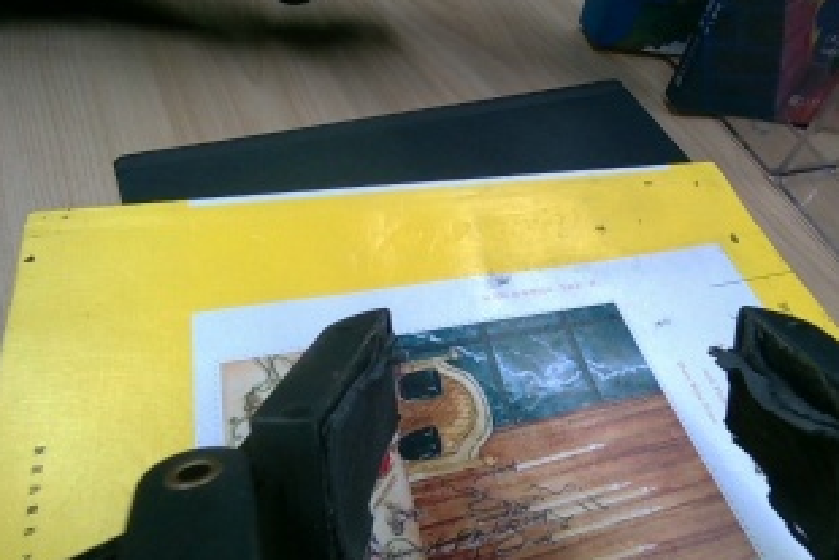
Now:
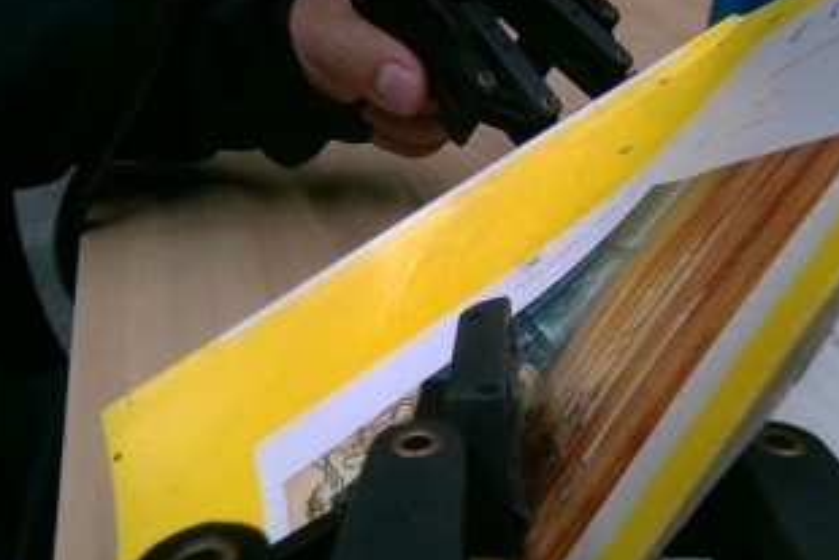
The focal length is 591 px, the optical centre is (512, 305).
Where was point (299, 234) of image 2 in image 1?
[192, 41]
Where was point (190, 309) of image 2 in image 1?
[72, 94]
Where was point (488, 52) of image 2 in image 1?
out of view
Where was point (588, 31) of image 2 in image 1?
out of view
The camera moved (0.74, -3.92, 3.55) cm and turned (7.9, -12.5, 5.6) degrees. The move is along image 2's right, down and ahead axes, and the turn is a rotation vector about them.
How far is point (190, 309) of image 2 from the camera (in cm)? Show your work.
In image 1: (72, 94)
Lens distortion: small
Corrected for the turn = (72, 94) rotated by (-7.9, 12.5, -5.6) degrees = (245, 233)
Disparity in y = 233 - 309 = -76 px
Pixels from centre = 233 - 305 = -72 px
Depth = (focal length * move down - pixels from centre * move ahead) / disparity = (591 * (-3.92) - (-72) * 3.55) / (-76) = (-2316.72 - (-255.6)) / (-76) = -2061.12 / (-76) = 27.1 cm
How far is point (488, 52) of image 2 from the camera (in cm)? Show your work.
In image 1: out of view, so can't triangulate
Estimated depth ≈ 18.7 cm
